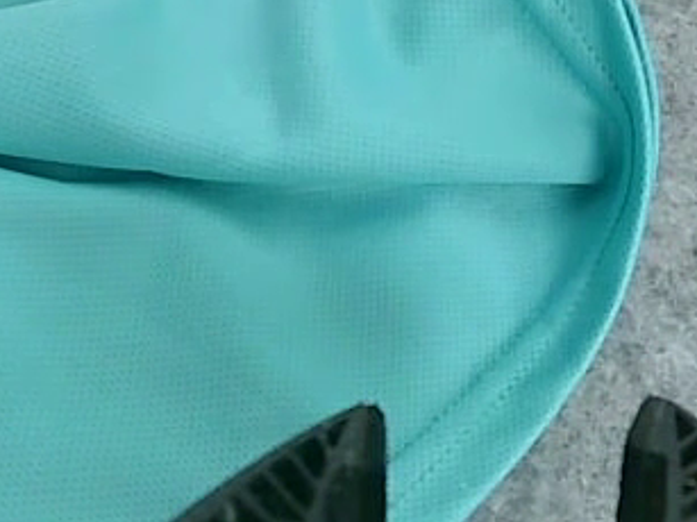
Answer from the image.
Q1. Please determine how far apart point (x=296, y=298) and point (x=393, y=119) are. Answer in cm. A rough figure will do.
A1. The distance of point (x=296, y=298) from point (x=393, y=119) is about 4 cm.

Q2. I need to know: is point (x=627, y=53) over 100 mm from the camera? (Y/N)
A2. Y

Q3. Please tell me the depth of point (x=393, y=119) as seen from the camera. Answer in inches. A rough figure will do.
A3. Point (x=393, y=119) appears at a camera distance of 8 in.

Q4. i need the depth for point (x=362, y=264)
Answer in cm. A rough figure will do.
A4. From where the picture was taken, point (x=362, y=264) is about 21 cm away.

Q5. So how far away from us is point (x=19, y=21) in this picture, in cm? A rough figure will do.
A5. Along the camera's viewing axis, point (x=19, y=21) is 21 cm out.

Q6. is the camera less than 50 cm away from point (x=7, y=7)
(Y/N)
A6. Y

